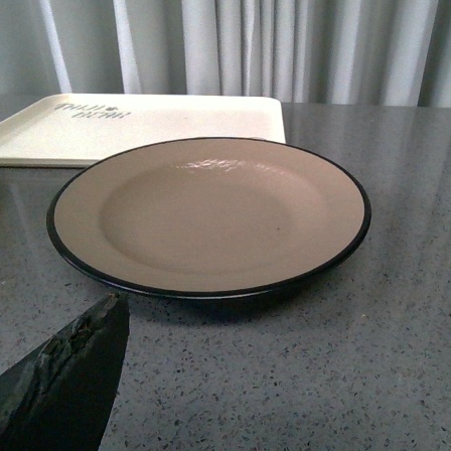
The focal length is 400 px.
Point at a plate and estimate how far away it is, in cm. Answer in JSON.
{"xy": [207, 216], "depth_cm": 32.3}
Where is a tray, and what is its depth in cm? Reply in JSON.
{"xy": [66, 129], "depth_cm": 55.8}
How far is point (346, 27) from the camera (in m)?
0.636
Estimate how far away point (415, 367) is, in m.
0.220
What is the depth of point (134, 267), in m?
0.240
